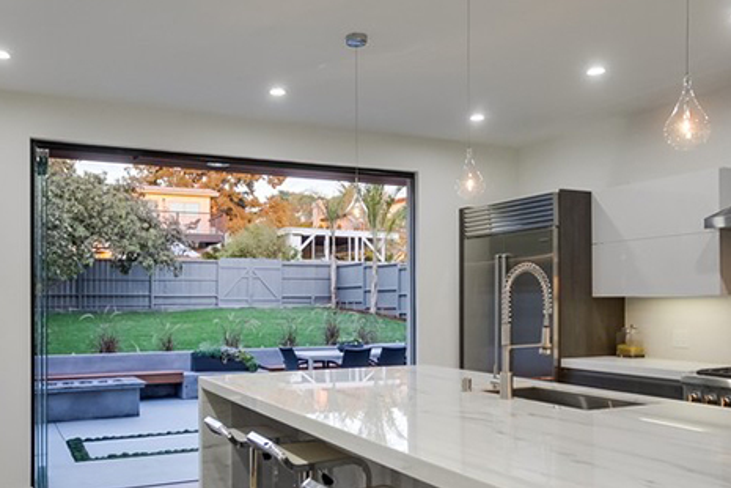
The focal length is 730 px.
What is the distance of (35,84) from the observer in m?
4.42

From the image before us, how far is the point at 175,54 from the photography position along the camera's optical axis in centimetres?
397

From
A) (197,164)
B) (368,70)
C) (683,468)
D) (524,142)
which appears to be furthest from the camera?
(524,142)

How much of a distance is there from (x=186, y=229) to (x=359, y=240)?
1409 mm

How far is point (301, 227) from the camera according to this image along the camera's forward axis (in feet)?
19.1

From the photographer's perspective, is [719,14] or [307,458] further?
[719,14]

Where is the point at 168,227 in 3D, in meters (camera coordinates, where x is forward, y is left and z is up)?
(5.29, 1.43, 0.11)

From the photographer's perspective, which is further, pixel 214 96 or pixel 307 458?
pixel 214 96

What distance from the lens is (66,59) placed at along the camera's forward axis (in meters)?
4.00

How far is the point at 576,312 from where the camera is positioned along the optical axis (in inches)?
208

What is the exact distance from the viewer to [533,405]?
2.61m

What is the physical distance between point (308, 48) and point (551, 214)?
7.40ft

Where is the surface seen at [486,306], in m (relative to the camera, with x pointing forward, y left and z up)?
(5.76, -0.93, -0.50)

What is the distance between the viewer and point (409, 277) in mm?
5952

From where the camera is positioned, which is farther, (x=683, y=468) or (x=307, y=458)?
(x=307, y=458)

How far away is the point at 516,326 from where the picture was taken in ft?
18.3

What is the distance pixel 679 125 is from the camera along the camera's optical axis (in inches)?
112

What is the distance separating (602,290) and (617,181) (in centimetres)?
87

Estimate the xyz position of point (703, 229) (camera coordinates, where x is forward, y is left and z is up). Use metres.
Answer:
(4.52, -2.00, 0.07)

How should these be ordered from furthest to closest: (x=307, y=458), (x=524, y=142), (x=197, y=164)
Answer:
(x=524, y=142) > (x=197, y=164) > (x=307, y=458)

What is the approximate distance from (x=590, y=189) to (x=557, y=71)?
155cm

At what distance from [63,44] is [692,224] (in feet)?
12.2

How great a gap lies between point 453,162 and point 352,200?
0.89 m
